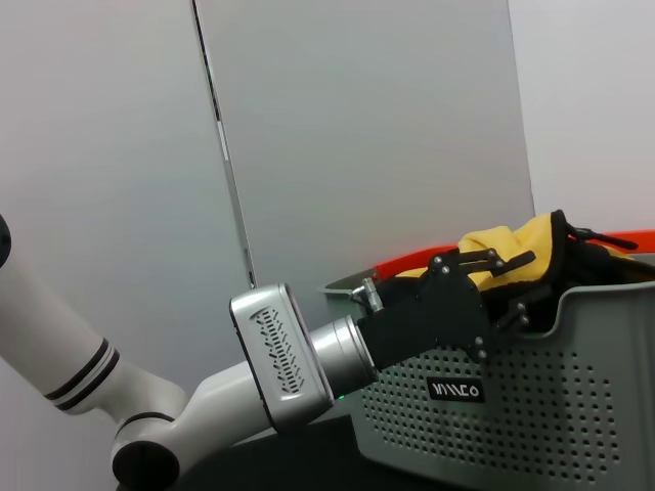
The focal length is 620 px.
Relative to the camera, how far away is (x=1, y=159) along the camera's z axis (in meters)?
0.70

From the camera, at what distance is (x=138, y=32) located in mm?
713

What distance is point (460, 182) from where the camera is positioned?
2.611ft

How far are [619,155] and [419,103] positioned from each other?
0.789ft

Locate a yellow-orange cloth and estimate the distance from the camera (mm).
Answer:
[512, 251], 504 mm

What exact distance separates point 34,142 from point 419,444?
0.53 metres

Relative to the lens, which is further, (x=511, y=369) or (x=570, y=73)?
(x=570, y=73)

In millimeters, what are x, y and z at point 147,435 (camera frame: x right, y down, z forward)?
(-121, 122, 406)

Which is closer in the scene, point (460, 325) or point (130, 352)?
point (460, 325)

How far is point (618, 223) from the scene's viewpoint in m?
0.73

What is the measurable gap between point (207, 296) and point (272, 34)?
0.32m

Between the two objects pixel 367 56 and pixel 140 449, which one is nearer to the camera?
pixel 140 449

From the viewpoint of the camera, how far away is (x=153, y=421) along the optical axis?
1.359 ft

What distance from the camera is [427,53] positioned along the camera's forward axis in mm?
773

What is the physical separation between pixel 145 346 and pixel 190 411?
35.6cm

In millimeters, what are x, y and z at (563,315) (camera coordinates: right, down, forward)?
(167, 50, 456)

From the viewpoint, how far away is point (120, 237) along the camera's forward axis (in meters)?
0.73

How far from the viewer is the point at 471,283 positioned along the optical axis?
1.437 feet
